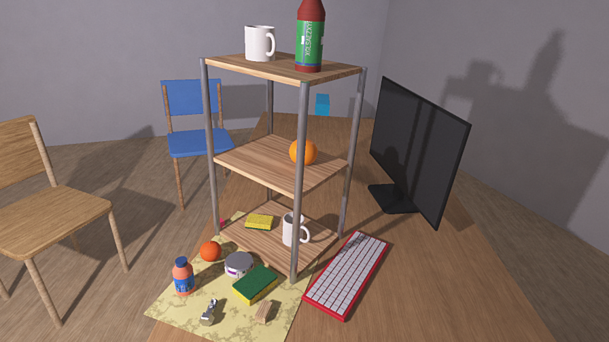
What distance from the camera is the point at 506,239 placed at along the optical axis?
2278 mm

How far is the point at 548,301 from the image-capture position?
71.34 inches

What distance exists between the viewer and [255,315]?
813 mm

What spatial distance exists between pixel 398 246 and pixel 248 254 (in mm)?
514

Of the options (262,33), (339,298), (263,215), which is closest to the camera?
(262,33)

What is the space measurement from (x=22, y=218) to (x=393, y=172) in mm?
1686

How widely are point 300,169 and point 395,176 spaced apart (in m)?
0.713

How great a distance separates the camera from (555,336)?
1620 millimetres

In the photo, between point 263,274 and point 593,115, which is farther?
point 593,115

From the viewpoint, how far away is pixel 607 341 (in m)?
1.610

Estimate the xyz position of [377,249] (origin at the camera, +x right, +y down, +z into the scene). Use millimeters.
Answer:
(242, 260, 1066)

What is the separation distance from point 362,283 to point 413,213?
1.561ft

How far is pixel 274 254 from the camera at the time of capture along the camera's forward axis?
1.020 metres

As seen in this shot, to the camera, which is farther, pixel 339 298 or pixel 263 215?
pixel 263 215

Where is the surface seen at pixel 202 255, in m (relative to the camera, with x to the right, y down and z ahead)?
(-0.308, 0.255, 0.968)

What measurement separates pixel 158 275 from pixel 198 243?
946mm

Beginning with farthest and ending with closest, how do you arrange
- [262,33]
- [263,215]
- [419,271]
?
[263,215] > [419,271] > [262,33]

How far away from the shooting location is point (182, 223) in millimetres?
2221

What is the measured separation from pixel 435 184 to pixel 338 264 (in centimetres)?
42.1

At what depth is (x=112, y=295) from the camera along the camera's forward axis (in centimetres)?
167.4

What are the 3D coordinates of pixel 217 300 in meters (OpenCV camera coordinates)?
(-0.231, 0.344, 0.849)

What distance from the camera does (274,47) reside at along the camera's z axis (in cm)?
80.1
